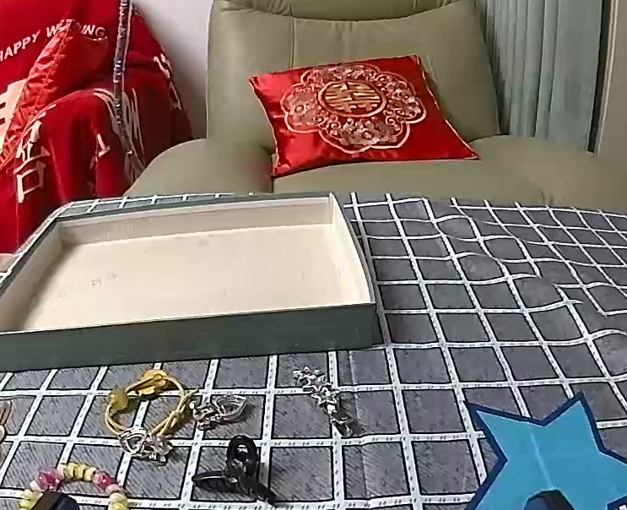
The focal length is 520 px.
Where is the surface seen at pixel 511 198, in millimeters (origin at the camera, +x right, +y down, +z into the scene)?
(332, -104, 832)

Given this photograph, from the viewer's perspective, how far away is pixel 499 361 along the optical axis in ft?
1.09

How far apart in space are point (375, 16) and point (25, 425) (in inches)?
52.18

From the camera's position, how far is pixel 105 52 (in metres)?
1.27

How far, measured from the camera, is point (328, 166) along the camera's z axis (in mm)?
993

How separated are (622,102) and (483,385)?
1.20 meters

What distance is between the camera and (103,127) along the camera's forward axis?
96.3cm

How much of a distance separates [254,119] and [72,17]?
740mm

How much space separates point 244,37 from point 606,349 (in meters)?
1.20

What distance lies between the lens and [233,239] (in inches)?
19.41

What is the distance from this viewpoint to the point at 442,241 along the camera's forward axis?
49.0cm

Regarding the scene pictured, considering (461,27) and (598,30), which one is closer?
(598,30)

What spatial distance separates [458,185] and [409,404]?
2.144ft

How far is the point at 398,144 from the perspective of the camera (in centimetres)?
101.5

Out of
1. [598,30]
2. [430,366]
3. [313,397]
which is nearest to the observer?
[313,397]

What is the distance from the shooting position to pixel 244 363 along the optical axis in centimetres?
33.2

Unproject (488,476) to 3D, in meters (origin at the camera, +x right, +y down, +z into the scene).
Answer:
(0.094, 0.114, 0.245)

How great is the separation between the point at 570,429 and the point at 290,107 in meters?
0.95

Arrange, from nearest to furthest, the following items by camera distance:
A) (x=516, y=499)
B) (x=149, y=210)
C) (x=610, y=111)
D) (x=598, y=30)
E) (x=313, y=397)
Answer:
(x=516, y=499) → (x=313, y=397) → (x=149, y=210) → (x=598, y=30) → (x=610, y=111)

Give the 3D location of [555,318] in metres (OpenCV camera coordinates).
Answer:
(0.191, 0.044, 0.376)

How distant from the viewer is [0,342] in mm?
311

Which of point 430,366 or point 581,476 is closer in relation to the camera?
point 581,476

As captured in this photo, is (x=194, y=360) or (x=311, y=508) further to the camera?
(x=194, y=360)
